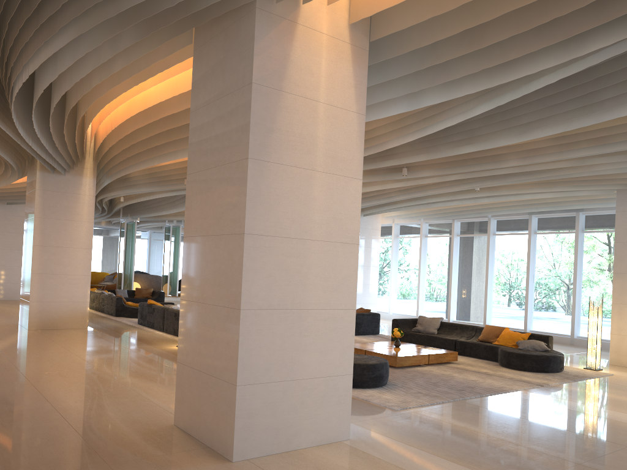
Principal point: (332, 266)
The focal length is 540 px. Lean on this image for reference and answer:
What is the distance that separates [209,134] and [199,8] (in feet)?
3.59

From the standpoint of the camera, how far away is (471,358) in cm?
1091

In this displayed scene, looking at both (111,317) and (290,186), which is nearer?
(290,186)

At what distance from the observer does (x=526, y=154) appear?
8595 mm

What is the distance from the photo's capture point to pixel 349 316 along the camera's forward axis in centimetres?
517

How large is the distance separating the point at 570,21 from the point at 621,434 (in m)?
4.23

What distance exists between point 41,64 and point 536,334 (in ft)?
30.8

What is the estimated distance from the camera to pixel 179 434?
5093 mm

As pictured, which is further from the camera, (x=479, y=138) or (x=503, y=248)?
(x=503, y=248)

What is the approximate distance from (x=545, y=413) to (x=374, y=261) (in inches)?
468

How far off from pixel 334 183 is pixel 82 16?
256cm

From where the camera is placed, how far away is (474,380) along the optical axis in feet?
28.0

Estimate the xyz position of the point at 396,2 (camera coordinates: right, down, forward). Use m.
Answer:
(0.55, -2.27, 4.66)

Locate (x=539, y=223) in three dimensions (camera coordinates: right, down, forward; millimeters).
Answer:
(5878, -1209, 15387)

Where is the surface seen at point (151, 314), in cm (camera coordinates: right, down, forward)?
(-441, 118, 1325)

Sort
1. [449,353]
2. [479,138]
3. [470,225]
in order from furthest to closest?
[470,225], [449,353], [479,138]

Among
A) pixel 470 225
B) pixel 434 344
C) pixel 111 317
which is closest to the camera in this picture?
pixel 434 344

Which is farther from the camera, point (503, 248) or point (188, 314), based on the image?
point (503, 248)

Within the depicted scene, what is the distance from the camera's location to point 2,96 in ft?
25.1

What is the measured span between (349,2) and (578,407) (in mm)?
5637

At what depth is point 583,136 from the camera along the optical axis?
7.75 m

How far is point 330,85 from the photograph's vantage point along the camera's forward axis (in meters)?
4.98

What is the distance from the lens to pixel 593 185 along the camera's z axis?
425 inches
